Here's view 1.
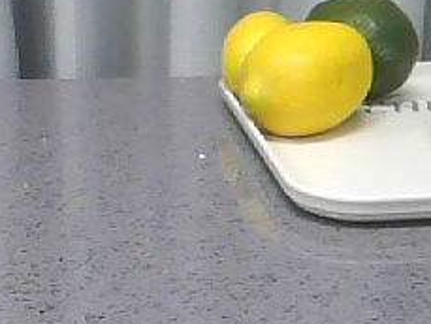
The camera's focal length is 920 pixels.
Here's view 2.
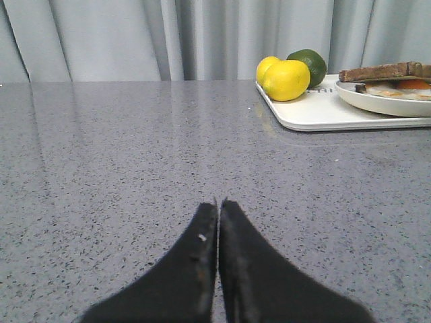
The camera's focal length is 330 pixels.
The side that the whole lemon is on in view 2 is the right.
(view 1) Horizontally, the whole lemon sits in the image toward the right.
